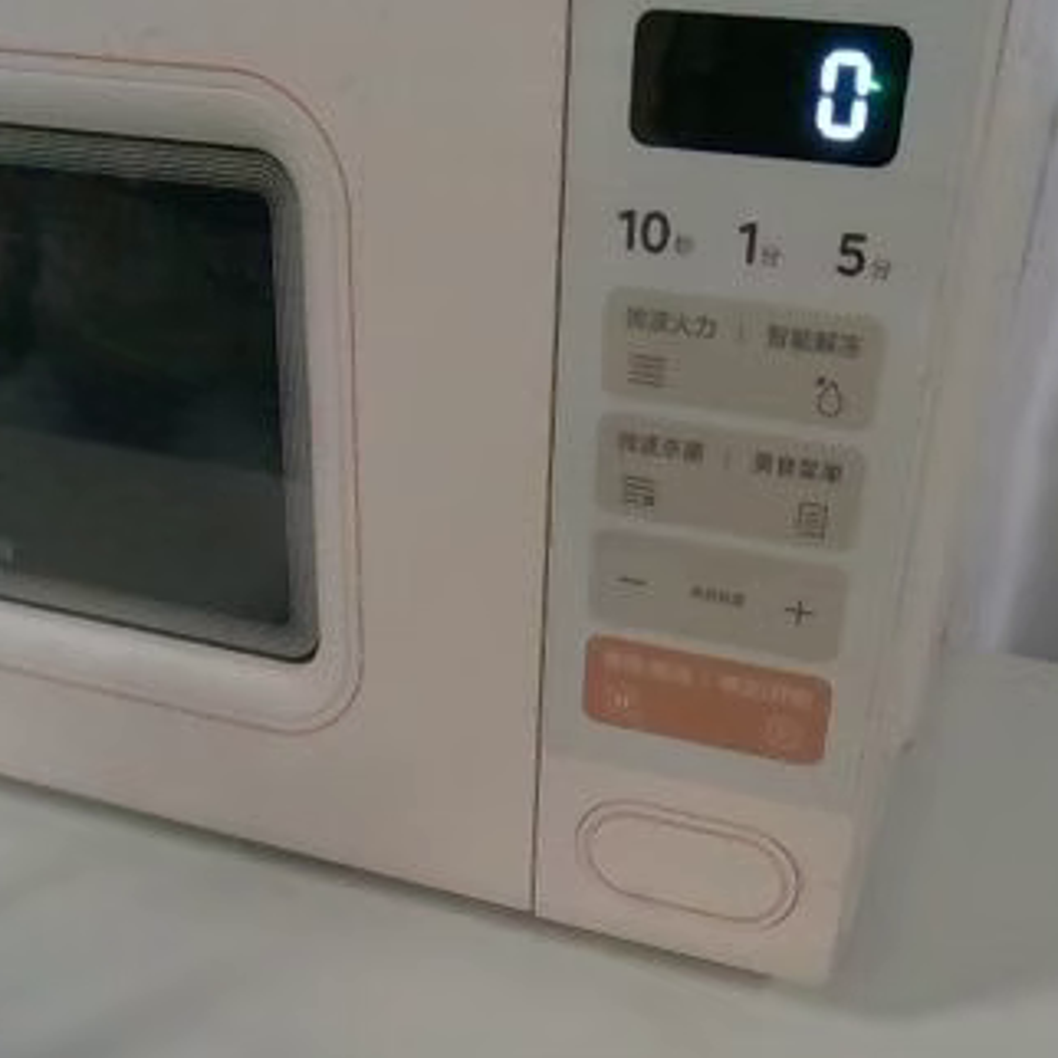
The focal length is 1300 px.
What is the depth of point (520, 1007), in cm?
33.5
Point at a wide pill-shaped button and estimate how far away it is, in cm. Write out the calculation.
Position in the image: (694, 865)
Opposite edges: (579, 837), (799, 891)
Size in pixels = √((799 - 579)² + (891 - 837)²) = 227 px
Physical size ≈ 5.7 cm
Depth = focal length × physical size / size in pixels = 1300 × 5.7 / 227 = 32.6 cm
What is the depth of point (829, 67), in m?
0.236
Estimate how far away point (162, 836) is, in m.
0.387
